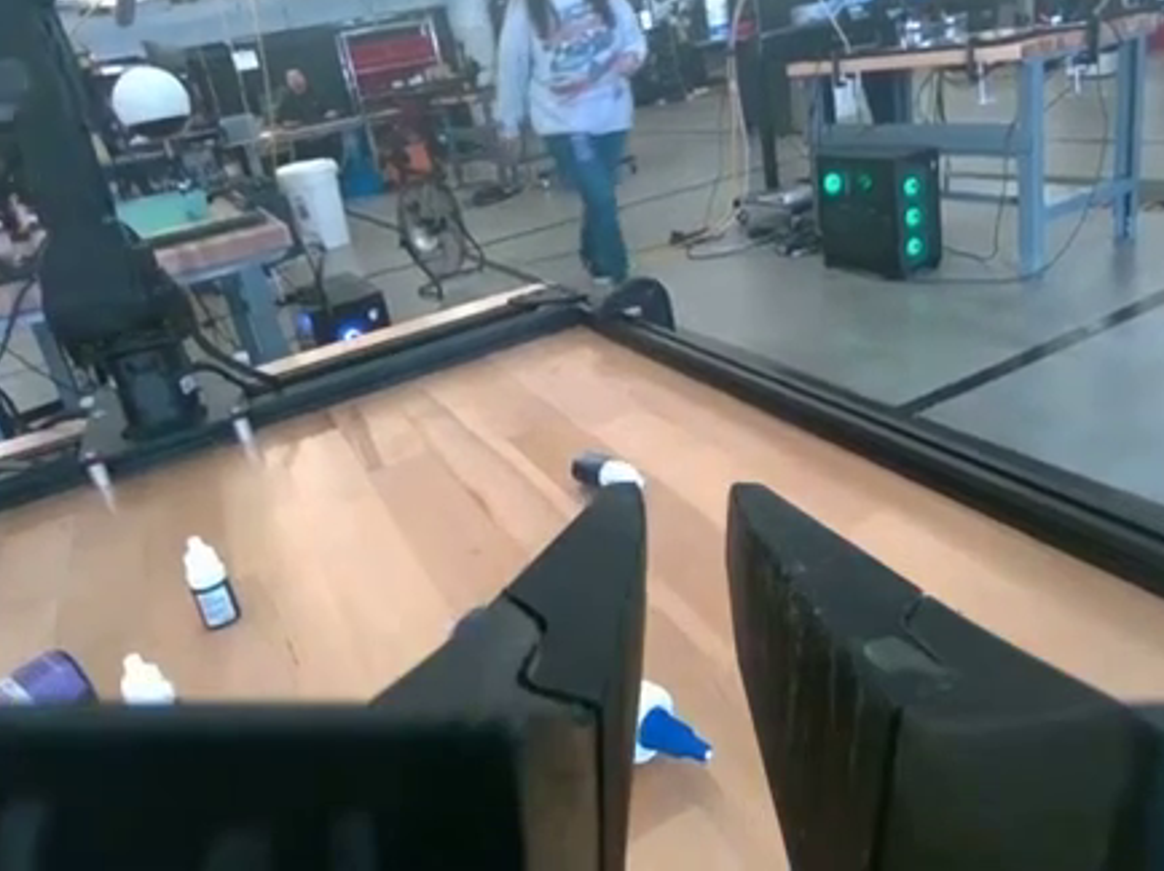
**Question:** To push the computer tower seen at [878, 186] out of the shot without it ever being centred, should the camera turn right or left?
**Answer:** left

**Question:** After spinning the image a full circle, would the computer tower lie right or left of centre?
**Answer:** right

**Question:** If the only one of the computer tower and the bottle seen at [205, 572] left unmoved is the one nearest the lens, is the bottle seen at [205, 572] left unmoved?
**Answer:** yes

